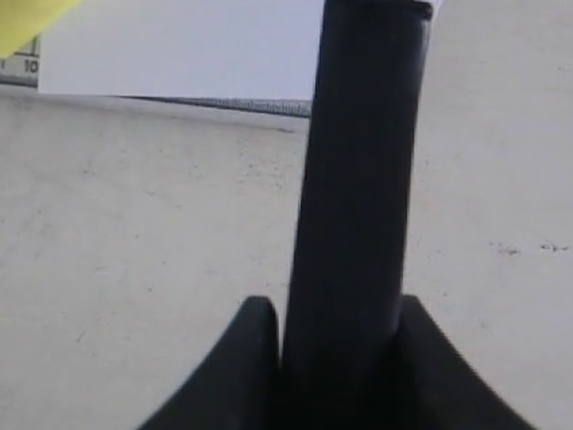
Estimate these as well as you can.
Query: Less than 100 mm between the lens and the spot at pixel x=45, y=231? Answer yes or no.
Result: no
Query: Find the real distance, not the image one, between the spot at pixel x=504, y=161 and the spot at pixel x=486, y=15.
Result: 55 mm
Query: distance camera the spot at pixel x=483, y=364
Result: 245 mm
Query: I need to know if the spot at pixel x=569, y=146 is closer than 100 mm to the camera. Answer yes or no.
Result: no
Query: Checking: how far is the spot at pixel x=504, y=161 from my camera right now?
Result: 241 mm
